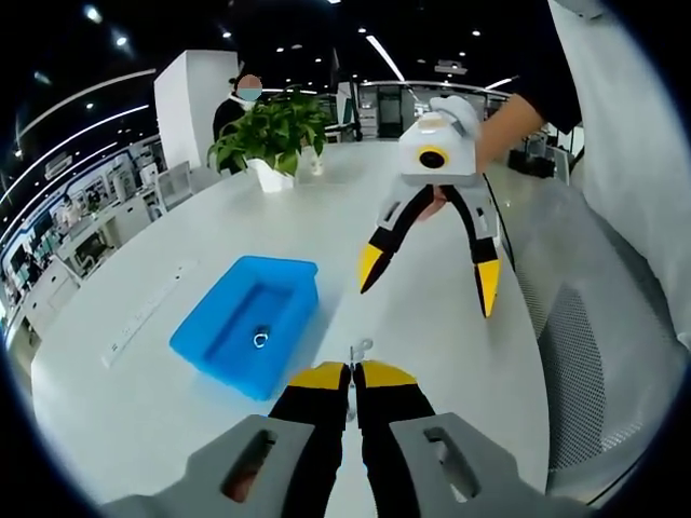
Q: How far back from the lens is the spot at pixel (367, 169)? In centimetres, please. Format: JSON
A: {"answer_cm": 82.8}
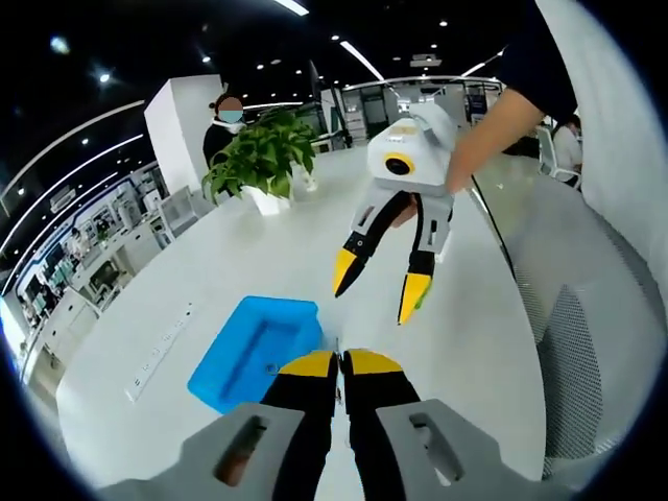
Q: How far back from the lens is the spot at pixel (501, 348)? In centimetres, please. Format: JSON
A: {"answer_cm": 18.8}
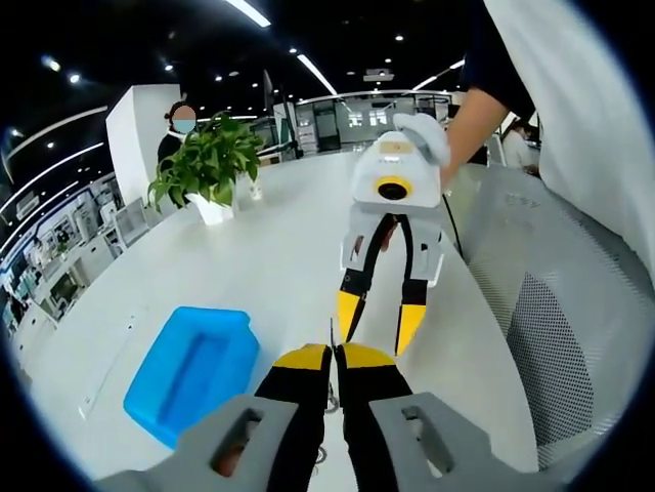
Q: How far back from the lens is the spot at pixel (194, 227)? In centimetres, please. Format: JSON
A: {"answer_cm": 66.1}
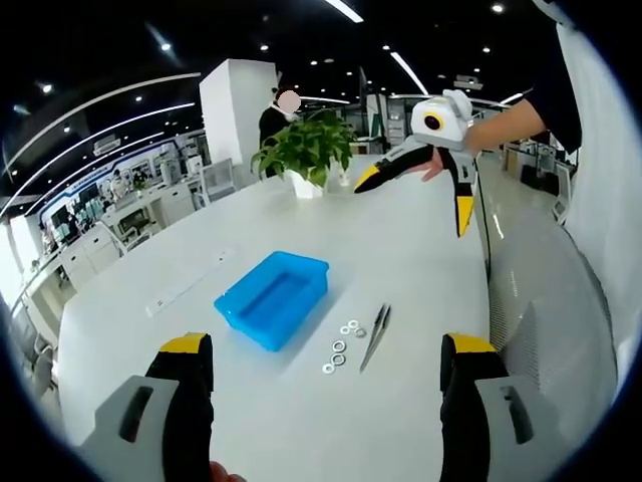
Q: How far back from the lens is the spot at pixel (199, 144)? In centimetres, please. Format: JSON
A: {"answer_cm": 461.1}
